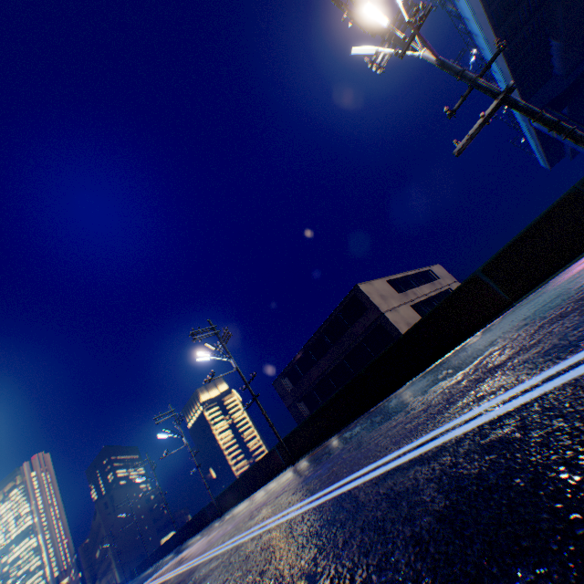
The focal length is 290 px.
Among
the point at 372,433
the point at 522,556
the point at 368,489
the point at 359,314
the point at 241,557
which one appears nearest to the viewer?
the point at 522,556

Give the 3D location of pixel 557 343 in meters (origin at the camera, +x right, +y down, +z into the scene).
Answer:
(2.09, 0.41, 2.30)

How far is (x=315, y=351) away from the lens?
2822 centimetres

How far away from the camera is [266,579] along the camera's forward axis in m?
2.09

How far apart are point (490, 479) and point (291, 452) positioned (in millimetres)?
16481

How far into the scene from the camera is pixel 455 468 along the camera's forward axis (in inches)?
61.9

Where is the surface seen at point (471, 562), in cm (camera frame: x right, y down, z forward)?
(56, 84, 91)

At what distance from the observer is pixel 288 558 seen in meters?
2.17

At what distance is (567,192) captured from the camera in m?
7.00

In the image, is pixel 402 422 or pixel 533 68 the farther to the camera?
pixel 533 68

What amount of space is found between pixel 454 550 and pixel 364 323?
22.9m

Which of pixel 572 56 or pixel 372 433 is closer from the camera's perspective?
pixel 372 433

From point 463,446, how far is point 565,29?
36950mm

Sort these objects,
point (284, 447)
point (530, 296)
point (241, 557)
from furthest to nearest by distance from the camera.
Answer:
point (284, 447), point (530, 296), point (241, 557)

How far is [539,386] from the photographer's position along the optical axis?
5.82ft

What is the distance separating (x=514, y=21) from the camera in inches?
853

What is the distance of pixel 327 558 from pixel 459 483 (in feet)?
3.00

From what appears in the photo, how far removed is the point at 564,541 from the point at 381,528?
1025mm

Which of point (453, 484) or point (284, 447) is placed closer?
point (453, 484)

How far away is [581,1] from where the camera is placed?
2162cm

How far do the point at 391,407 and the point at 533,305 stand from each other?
11.3 ft

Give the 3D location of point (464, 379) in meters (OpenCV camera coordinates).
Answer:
(2.14, 1.08, 3.62)

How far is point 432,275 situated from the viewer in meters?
34.0
